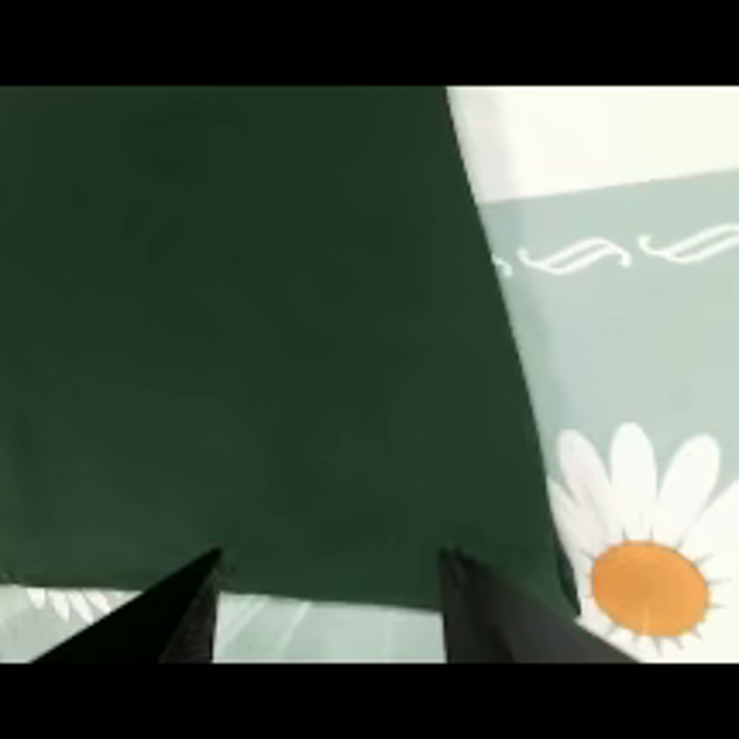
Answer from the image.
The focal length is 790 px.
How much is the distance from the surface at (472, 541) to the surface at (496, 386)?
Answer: ~6.5 cm.
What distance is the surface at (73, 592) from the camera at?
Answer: ~40.3 cm.
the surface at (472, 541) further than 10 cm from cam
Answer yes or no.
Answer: Yes.
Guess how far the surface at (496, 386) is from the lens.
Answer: ~27.3 cm.
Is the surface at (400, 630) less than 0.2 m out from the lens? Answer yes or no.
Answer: No.
